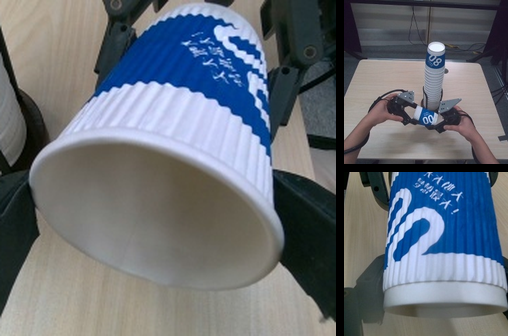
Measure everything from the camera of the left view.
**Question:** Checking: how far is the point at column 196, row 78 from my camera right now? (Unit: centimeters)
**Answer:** 7.8 centimeters

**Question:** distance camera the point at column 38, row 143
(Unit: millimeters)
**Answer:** 204 millimeters

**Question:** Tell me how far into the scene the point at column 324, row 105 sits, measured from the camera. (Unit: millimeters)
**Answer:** 1241 millimeters

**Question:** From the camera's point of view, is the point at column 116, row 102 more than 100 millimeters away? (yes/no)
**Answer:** No

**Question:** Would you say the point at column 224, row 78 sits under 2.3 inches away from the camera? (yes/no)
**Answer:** No

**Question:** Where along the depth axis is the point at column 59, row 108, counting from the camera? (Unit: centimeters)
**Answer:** 23.2 centimeters

